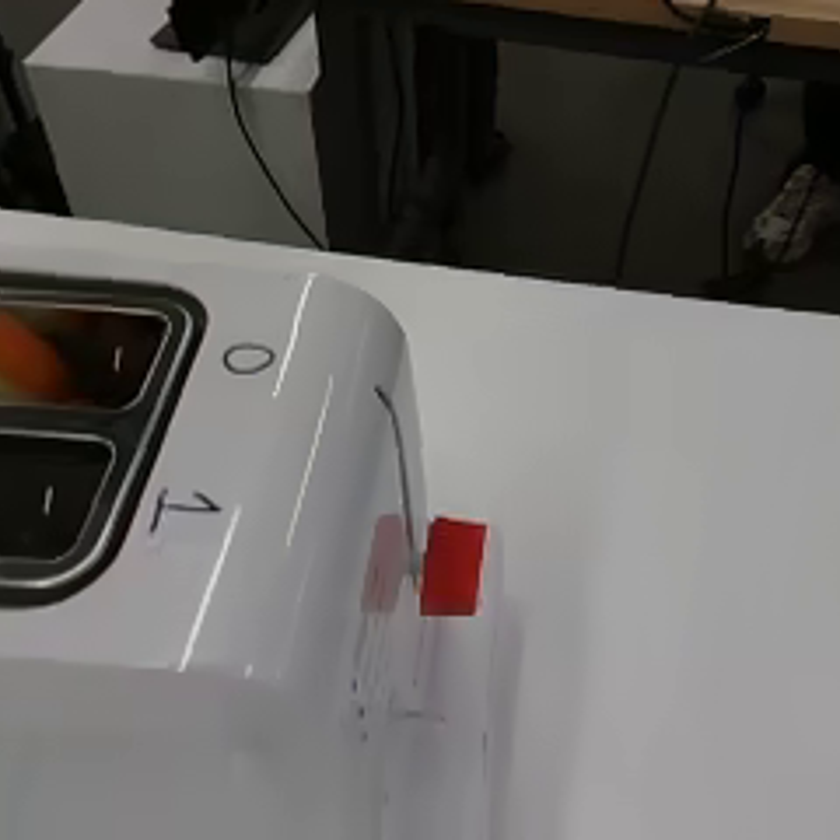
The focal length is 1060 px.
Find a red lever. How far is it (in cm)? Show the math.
Position in the image: (453, 568)
Endpoints: (448, 614), (459, 520)
Span in pixels = √((459 - 448)² + (614 - 520)²) = 95 px
Physical span ≈ 2.7 cm
Depth = focal length × physical span / span in pixels = 1060 × 2.7 / 95 = 30.1 cm
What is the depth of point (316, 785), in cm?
23.2
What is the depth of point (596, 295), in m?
0.622
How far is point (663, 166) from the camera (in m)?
1.905
